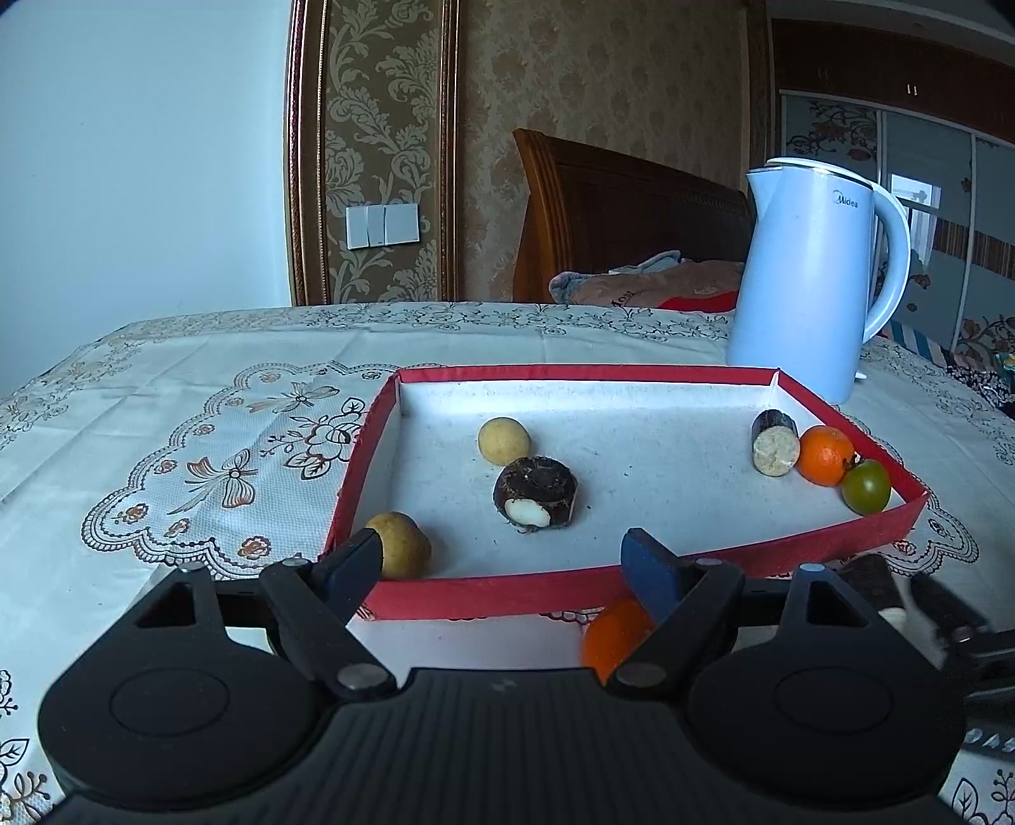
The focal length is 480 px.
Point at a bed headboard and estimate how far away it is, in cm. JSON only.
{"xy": [601, 210], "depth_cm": 130.6}
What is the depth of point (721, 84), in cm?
181.0
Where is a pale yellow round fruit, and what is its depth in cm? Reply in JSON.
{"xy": [505, 442], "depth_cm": 26.9}
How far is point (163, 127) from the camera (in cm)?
59.9
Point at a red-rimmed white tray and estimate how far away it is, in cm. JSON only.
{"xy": [653, 442], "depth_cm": 30.9}
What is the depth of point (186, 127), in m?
0.625
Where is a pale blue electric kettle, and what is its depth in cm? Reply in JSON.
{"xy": [801, 319], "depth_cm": 37.6}
